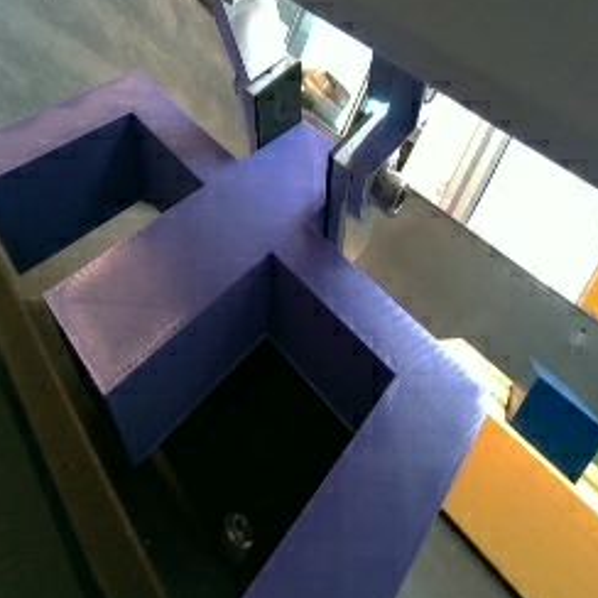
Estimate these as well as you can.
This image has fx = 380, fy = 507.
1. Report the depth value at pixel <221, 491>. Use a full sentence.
From the viewpoint of this photo, pixel <221, 491> is 12.7 cm away.
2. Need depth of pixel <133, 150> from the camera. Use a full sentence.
From the lens, pixel <133, 150> is about 20.3 cm away.
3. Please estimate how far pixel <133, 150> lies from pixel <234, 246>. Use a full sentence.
The distance from pixel <133, 150> to pixel <234, 246> is 9.3 cm.
